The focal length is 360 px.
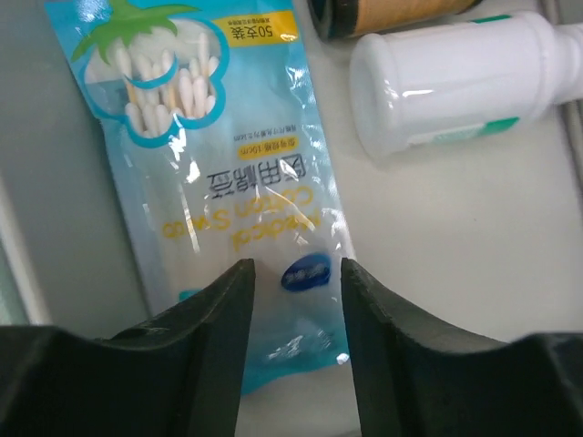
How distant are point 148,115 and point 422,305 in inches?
5.91

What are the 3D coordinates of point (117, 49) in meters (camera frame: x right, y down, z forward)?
(-0.070, -0.067, 0.136)

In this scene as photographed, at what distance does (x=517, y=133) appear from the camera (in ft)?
0.58

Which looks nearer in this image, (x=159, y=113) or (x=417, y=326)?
(x=417, y=326)

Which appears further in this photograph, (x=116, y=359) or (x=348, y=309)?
(x=348, y=309)

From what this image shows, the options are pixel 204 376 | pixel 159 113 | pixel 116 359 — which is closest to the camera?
pixel 116 359

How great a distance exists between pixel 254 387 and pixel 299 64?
14.2 cm

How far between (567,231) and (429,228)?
74mm

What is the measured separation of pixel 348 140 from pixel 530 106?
0.07 metres

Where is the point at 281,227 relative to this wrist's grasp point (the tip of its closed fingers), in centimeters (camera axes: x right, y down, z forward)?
(-0.6, -1.7, 0.2)

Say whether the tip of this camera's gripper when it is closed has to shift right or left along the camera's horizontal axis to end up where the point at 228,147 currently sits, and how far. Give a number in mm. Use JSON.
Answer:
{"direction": "left", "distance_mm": 27}

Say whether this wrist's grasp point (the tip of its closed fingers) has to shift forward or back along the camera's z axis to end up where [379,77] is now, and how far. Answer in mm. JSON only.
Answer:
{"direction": "back", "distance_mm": 23}

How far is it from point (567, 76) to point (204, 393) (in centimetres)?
15.8

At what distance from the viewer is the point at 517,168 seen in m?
0.18

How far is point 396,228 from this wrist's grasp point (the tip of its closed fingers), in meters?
0.06

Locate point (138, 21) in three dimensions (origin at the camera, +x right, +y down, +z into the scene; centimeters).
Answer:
(-6.2, -7.8, 13.7)

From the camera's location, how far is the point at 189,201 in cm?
14.2

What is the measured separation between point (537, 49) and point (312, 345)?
144 mm

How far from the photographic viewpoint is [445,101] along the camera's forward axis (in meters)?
0.13

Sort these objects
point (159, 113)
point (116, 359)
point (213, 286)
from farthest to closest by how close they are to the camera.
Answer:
point (159, 113)
point (213, 286)
point (116, 359)

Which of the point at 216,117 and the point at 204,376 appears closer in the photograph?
the point at 204,376

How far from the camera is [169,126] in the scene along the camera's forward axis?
13.8 cm

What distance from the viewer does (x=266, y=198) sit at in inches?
5.87

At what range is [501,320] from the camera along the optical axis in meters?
0.18

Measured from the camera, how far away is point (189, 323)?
3.20 inches

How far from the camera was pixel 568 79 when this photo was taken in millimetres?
130

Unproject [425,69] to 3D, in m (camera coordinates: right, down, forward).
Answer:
(0.044, -0.054, 0.124)
